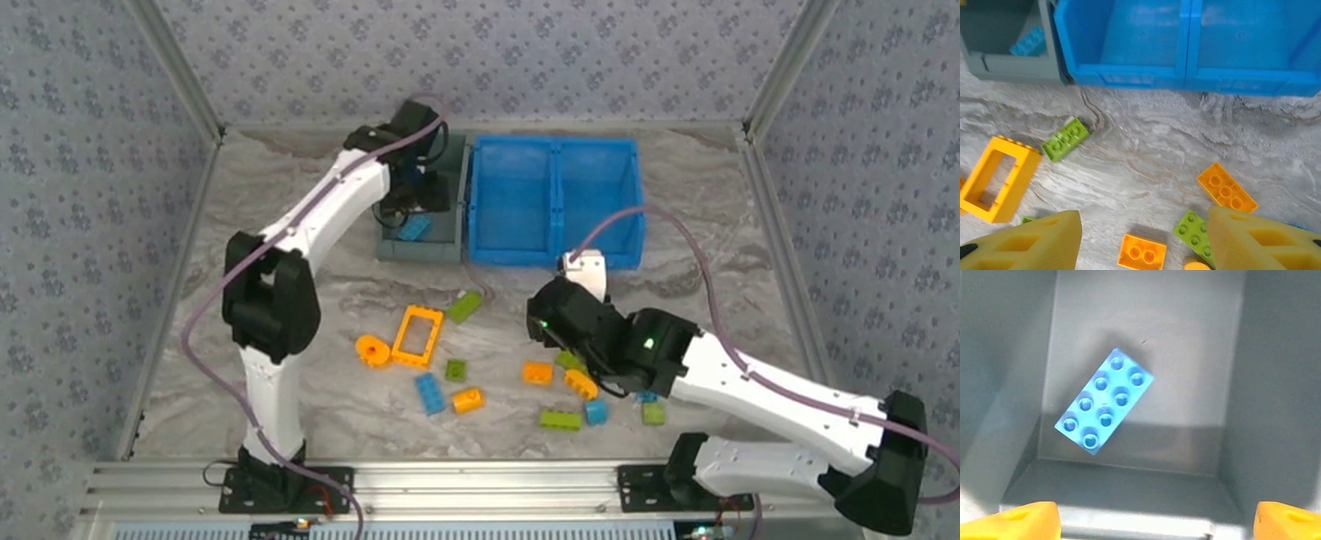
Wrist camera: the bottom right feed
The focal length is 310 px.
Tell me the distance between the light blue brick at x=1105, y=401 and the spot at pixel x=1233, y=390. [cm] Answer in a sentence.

The direct distance between the light blue brick at x=1105, y=401 and the spot at pixel x=1233, y=390 works out to 8.7 cm.

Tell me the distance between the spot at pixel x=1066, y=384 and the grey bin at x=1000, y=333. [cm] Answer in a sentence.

The direct distance between the spot at pixel x=1066, y=384 and the grey bin at x=1000, y=333 works out to 7.6 cm.

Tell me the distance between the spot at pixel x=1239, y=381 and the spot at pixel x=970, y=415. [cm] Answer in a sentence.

The direct distance between the spot at pixel x=1239, y=381 and the spot at pixel x=970, y=415 works out to 15.3 cm.

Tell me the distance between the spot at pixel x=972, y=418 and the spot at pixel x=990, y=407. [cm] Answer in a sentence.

The direct distance between the spot at pixel x=972, y=418 and the spot at pixel x=990, y=407 works out to 1.5 cm.

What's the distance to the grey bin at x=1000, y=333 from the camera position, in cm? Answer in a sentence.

The grey bin at x=1000, y=333 appears at a camera distance of 13.8 cm.

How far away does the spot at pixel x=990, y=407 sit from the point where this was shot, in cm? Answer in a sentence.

The spot at pixel x=990, y=407 lies at roughly 13.5 cm from the camera.

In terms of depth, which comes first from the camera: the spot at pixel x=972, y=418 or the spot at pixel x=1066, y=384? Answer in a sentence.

Of the spot at pixel x=972, y=418 and the spot at pixel x=1066, y=384, the camera is closer to the spot at pixel x=972, y=418.

